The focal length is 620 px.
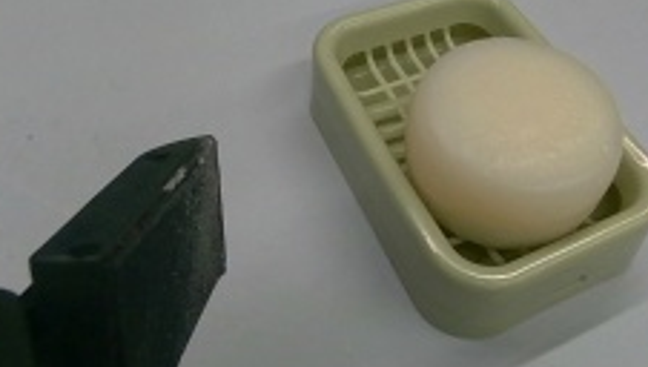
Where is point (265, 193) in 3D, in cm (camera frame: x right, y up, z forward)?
(-2.0, -0.3, 22.7)

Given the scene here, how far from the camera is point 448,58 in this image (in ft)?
0.63

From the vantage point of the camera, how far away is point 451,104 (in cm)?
18.2

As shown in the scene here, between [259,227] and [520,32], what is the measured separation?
122 millimetres

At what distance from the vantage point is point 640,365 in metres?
0.19

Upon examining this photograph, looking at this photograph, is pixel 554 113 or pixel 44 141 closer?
pixel 554 113

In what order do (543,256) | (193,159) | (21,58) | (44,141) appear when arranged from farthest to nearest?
1. (21,58)
2. (44,141)
3. (543,256)
4. (193,159)

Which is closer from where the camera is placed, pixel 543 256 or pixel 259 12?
pixel 543 256

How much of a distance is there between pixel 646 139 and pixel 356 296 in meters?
0.14

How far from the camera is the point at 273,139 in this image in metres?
0.24

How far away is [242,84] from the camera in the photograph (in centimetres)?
25.5

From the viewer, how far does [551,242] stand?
180mm

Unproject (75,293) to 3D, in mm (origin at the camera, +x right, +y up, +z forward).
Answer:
(-26, -11, 68)

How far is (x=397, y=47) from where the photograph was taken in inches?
9.63

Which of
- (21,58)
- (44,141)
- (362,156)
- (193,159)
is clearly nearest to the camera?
(193,159)

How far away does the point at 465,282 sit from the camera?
17.3cm

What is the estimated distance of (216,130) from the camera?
0.24 m

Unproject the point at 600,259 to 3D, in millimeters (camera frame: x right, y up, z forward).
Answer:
(86, -24, 187)

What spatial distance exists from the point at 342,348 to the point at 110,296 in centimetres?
13.6

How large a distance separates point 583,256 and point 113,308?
14.9 centimetres

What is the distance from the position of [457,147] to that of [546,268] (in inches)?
1.68

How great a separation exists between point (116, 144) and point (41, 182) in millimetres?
28

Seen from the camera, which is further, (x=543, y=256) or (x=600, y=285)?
(x=600, y=285)
